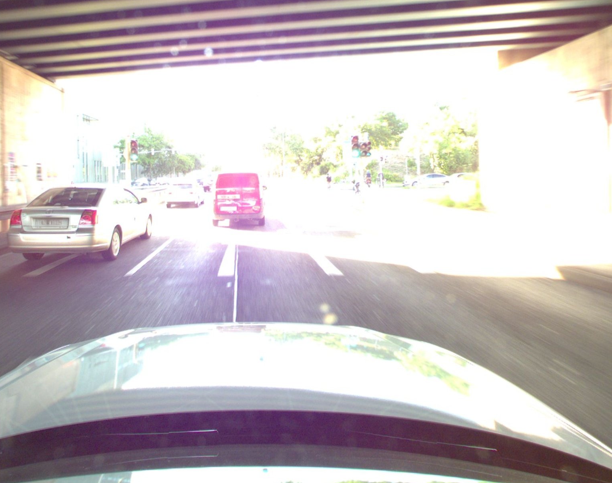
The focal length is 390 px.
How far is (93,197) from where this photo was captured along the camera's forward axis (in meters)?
6.42

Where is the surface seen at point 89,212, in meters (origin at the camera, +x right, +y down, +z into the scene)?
(-3.65, -0.44, 6.03)

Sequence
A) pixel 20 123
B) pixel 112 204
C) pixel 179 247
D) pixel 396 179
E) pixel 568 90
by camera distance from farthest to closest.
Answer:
pixel 396 179 > pixel 568 90 > pixel 20 123 > pixel 179 247 > pixel 112 204

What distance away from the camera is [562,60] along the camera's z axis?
1077cm

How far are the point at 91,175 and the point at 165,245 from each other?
62.0m

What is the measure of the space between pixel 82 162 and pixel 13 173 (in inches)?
2176

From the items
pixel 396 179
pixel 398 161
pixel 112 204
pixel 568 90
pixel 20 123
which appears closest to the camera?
pixel 112 204

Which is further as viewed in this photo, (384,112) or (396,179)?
(384,112)

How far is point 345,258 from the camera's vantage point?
25.1 ft

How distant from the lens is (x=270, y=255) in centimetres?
788

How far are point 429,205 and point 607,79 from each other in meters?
8.19

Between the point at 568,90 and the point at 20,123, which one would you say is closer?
the point at 20,123

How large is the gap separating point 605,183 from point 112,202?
11092 millimetres

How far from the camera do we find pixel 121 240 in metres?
7.49

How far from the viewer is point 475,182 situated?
18.0m

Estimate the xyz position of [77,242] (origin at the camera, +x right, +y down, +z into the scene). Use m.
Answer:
(-3.72, 0.04, 5.83)

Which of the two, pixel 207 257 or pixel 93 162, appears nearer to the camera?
pixel 207 257

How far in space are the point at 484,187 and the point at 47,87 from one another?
605 inches

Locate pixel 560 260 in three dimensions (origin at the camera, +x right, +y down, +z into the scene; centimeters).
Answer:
(388, 21, 706)

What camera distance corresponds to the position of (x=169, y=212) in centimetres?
1687

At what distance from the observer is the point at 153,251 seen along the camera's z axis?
7.88 m

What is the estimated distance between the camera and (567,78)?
35.2 feet

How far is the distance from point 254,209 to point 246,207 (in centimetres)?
27
